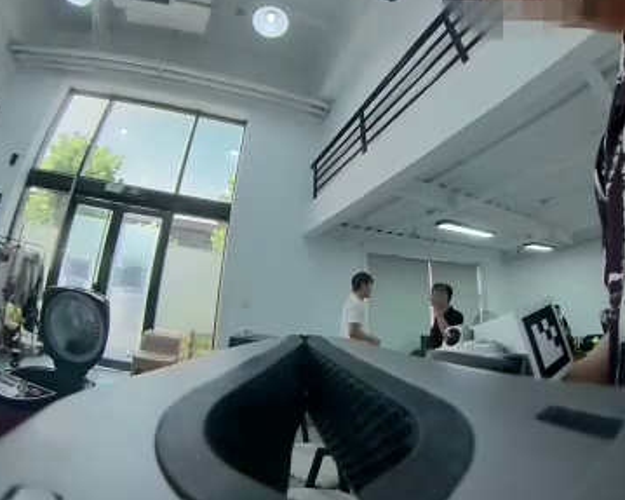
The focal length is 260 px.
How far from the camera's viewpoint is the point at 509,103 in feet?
4.01

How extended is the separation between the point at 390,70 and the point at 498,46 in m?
1.55

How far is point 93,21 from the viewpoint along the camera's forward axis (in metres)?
2.50

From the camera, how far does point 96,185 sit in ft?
10.70

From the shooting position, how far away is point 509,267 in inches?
203.62

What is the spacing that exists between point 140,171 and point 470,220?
5.20 m

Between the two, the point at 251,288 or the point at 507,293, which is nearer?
the point at 251,288

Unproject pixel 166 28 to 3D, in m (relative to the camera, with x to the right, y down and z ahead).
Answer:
(-2.625, -3.893, 3.298)

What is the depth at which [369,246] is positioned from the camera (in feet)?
15.06

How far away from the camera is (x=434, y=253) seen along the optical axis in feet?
16.80

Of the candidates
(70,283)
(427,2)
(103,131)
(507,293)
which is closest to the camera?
(427,2)

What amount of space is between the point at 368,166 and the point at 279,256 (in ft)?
6.70

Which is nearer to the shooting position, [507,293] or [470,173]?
[470,173]

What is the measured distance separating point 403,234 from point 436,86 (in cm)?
307.0

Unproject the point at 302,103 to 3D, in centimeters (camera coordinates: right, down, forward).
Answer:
(-16.8, -259.7, 422.6)

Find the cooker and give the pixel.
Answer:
(26, 394)

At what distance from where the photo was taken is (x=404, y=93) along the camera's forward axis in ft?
7.51

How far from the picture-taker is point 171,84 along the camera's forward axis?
3.67 meters
